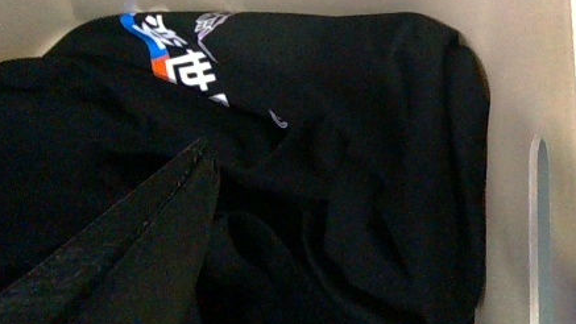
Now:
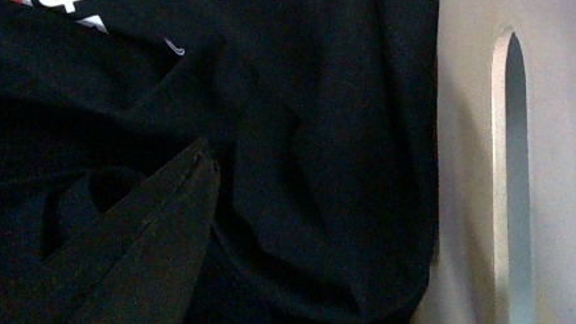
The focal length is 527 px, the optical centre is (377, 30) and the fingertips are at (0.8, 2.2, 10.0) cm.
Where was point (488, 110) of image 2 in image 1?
[527, 184]
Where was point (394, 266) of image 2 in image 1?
[453, 301]
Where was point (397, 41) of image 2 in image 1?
[459, 129]
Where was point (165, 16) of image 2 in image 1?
[276, 97]
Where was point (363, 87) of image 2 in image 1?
[434, 162]
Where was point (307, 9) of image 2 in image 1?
[391, 100]
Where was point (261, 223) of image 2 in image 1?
[350, 264]
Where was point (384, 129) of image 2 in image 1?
[449, 194]
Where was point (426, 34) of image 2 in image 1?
[480, 125]
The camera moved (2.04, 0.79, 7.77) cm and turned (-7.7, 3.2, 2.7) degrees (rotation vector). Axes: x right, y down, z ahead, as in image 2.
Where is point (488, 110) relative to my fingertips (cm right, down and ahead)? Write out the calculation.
Match in image 1: (527, 184)
Lens distortion: small, but there's too little parallax to triangulate reliably
Depth ≈ 12.4 cm
Right of the camera = (x - centre x) × depth / focal length = (488 - 377) × 12.4 / 527 = 2.6 cm
Down from the camera = (y - centre y) × depth / focal length = (110 - 30) × 12.4 / 527 = 1.9 cm
From the fingertips = (right, down, depth) - fingertips = (2.6, 1.9, 12.4) - (0.8, 2.2, 10.0) = (1.8, -0.3, 2.4) cm
Between the fingers? no
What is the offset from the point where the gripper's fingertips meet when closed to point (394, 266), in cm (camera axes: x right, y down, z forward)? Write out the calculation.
Match in image 1: (453, 301)
Lens distortion: small
Corrected for the turn = (453, 301) rotated by (7.7, -3.2, -2.7) degrees = (430, 212)
Parallax in y = 212 - 266 = -54 px
Pixels from centre = 212 - 30 = 182 px
Depth = (focal length × move down - pixels from centre × move ahead) / parallax = (527 × 0.79 - 182 × 7.77) / (-54) = (416.33 - 1414.14) / (-54) = -997.81 / (-54) = 18.5 cm
Right of the camera = (x - centre x) × depth / focal length = (394 - 377) × 18.5 / 527 = 0.6 cm
Down from the camera = (y - centre y) × depth / focal length = (266 - 30) × 18.5 / 527 = 8.3 cm
From the fingertips = (right, down, depth) - fingertips = (0.6, 8.3, 18.5) - (0.8, 2.2, 10.0) = (-0.2, 6.1, 8.5) cm
Between the fingers? no
